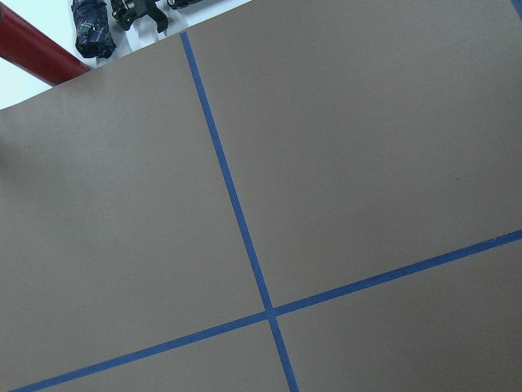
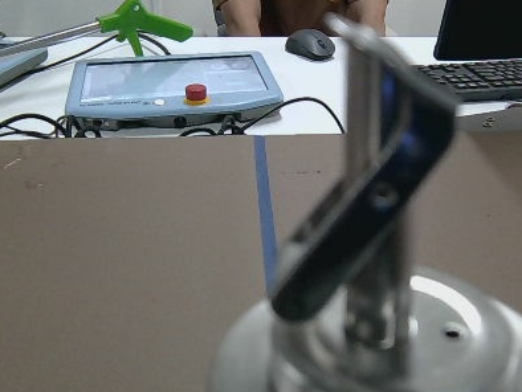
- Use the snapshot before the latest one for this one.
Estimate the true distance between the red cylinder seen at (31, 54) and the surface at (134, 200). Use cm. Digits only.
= 26.2
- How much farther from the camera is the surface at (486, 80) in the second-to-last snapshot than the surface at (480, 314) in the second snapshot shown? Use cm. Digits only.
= 28.5
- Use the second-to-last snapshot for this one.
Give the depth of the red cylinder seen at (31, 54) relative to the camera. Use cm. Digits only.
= 56.6
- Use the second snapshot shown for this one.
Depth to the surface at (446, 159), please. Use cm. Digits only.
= 55.1
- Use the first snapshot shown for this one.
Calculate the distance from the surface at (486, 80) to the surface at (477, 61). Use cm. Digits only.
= 2.6
